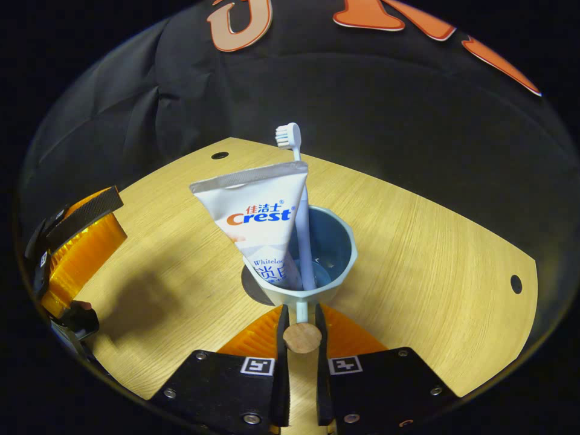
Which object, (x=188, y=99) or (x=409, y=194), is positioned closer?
(x=409, y=194)

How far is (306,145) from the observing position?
455 mm

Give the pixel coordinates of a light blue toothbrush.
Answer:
(290, 134)

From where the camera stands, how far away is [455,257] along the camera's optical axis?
211 mm

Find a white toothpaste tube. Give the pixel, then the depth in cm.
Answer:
[261, 223], 8.1 cm

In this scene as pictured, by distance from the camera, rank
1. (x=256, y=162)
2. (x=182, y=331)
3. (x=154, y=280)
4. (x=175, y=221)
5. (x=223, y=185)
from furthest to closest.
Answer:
1. (x=256, y=162)
2. (x=175, y=221)
3. (x=154, y=280)
4. (x=182, y=331)
5. (x=223, y=185)

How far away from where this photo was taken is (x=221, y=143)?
600 millimetres

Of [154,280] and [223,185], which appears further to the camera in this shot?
[154,280]

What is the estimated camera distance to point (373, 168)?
391 mm

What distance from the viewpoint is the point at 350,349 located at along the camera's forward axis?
67 mm

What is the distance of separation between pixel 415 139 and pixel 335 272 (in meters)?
0.306

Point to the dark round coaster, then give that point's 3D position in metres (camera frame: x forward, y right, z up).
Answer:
[252, 285], at (0.210, -0.044, -0.089)

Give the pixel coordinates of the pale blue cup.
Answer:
[336, 266]

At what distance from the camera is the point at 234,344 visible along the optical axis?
0.074m

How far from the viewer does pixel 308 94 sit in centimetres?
34.3

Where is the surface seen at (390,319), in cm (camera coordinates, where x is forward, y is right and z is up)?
(16.5, 11.0, -12.7)

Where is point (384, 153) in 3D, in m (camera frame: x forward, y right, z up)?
(0.344, 0.192, 0.151)

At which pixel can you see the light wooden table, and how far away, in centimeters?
[441, 241], 23.8 centimeters

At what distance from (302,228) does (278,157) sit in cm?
37.7

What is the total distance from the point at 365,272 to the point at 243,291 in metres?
0.149

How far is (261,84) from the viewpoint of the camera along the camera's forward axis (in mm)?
368
